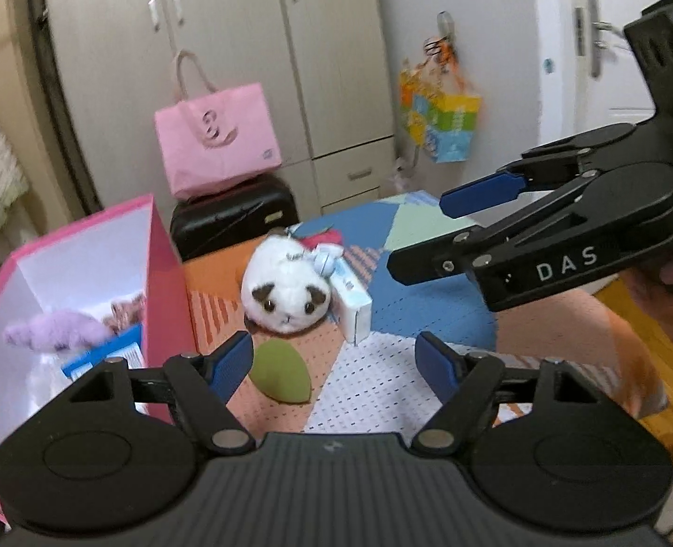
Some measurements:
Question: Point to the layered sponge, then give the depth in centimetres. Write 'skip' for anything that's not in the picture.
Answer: skip

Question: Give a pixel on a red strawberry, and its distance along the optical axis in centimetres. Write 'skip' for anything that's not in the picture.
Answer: skip

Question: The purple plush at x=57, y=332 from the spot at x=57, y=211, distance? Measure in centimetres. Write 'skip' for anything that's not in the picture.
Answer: 100.1 centimeters

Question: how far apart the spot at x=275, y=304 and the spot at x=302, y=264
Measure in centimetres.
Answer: 3.9 centimeters

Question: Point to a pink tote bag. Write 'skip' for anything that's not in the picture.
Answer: x=216, y=139

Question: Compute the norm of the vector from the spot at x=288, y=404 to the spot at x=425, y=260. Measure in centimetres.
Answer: 15.2 centimeters

